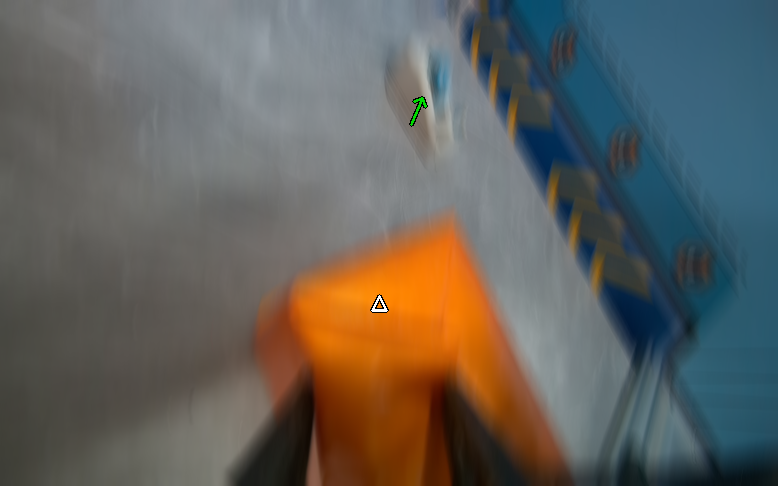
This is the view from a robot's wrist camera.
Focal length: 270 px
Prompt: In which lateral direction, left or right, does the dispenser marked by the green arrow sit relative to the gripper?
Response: right

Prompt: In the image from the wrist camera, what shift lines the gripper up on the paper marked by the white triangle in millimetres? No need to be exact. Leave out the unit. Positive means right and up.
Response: [+1, +29]

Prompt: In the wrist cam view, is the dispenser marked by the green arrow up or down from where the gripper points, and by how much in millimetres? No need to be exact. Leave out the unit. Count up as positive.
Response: +81

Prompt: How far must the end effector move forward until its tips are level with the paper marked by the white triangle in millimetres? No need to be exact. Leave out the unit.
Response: 10

